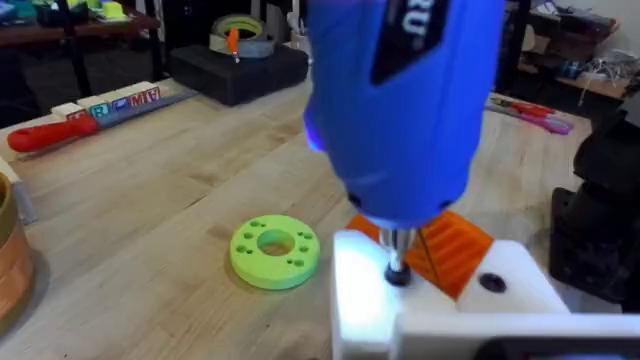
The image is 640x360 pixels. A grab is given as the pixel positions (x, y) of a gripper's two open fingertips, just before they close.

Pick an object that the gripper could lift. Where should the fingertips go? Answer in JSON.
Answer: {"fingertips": [[273, 254], [327, 257]]}

